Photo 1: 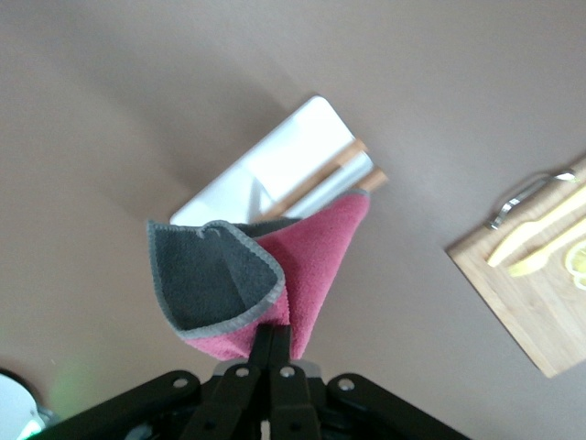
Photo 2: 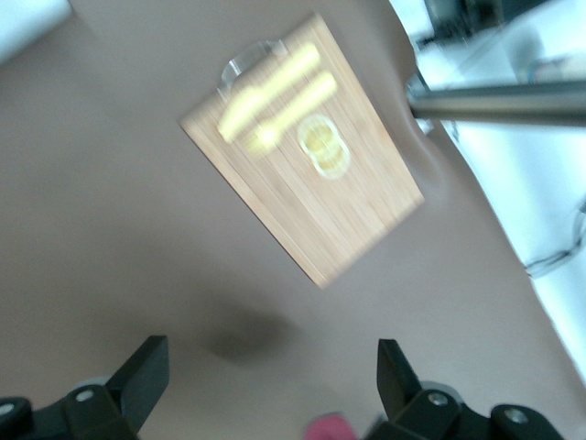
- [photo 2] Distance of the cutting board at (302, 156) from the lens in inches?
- About 20.5 inches.
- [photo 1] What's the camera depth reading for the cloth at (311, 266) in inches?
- About 7.6 inches.
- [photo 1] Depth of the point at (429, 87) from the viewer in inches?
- About 15.6 inches.
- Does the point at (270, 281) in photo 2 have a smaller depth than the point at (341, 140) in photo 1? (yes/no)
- No.
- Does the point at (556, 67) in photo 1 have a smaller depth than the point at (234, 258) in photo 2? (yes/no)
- Yes.
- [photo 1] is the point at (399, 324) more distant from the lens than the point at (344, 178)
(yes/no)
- Yes.
